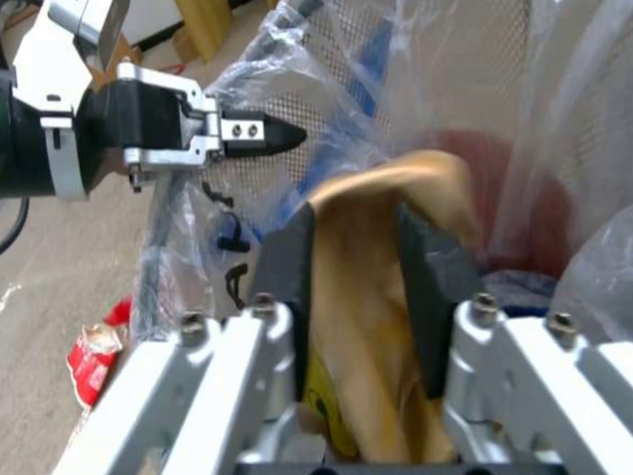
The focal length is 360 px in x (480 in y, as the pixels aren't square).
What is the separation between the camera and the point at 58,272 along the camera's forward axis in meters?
1.190

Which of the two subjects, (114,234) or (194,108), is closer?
(194,108)

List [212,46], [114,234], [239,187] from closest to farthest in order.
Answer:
[239,187] → [114,234] → [212,46]

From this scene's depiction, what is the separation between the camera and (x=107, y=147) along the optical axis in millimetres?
188

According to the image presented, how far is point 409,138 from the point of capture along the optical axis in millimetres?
266

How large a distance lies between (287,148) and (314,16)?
6.6cm

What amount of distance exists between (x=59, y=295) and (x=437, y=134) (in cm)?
124.8

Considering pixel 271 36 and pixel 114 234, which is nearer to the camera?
pixel 271 36

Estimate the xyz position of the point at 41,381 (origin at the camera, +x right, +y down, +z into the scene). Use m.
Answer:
(-0.705, 0.278, 0.922)

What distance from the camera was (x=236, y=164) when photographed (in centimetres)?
23.1

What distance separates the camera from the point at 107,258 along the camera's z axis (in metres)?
1.113

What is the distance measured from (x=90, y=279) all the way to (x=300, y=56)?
1.105 meters

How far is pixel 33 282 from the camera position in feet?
4.022

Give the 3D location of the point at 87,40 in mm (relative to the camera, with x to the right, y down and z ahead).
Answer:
(-123, -80, 192)

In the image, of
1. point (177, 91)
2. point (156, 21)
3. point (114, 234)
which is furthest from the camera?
point (156, 21)

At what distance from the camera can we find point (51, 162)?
0.176 meters

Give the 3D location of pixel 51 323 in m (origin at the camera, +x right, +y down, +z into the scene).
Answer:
(-0.769, 0.188, 1.042)

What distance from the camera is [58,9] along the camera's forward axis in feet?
0.606

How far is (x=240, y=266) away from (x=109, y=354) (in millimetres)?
757

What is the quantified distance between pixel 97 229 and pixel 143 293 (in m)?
1.257

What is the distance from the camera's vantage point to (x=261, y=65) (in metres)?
0.228

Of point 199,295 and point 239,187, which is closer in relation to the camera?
point 199,295

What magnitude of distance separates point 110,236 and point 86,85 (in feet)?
3.748
